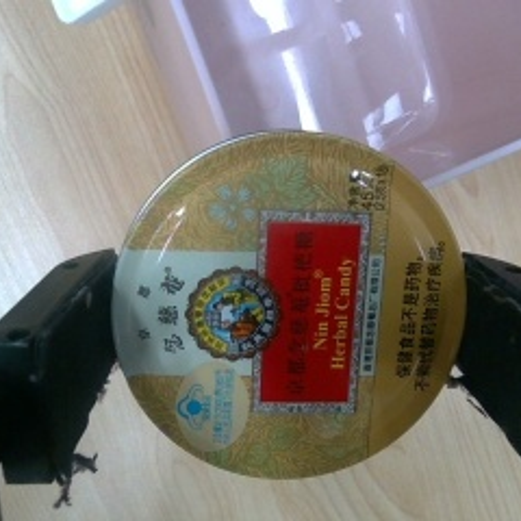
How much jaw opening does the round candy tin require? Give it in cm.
Approximately 6.2 centimeters.
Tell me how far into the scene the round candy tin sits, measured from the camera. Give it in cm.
Approximately 8.2 centimeters.
